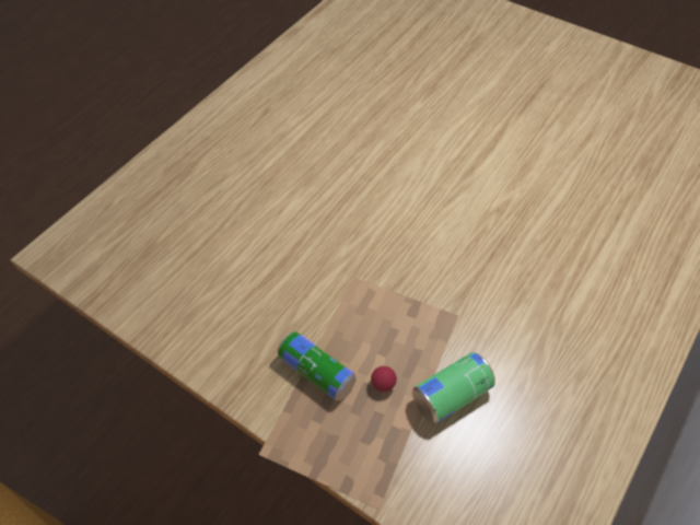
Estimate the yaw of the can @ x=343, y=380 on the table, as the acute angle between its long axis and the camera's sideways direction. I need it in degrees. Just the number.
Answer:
39
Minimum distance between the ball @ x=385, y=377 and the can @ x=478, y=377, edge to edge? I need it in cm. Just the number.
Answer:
3
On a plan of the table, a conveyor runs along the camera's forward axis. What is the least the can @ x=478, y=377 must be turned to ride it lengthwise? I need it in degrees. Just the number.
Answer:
60
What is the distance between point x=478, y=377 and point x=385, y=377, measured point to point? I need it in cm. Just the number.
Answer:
15
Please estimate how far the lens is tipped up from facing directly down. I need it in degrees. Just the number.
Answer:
35
